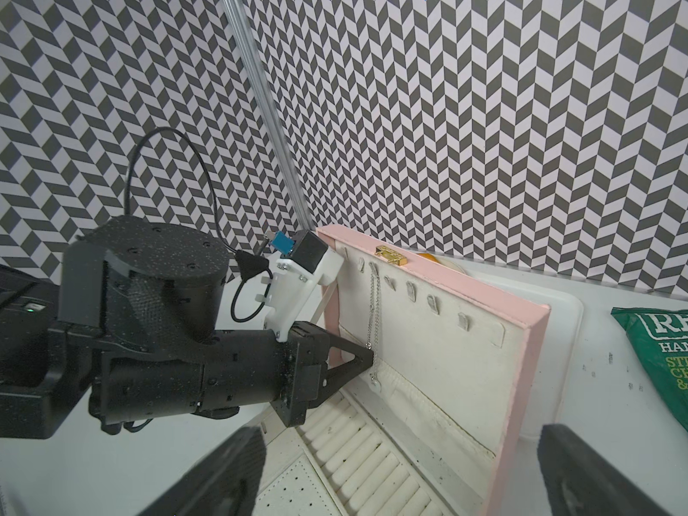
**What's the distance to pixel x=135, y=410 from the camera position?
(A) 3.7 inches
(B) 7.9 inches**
B

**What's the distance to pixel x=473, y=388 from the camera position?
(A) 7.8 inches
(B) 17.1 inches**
A

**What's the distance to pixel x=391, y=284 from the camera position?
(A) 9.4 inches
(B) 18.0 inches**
A

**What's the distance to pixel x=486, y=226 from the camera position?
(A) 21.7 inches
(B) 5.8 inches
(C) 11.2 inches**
A

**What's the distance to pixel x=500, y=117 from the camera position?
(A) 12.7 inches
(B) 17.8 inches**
B

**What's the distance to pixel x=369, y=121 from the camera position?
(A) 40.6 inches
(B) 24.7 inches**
B

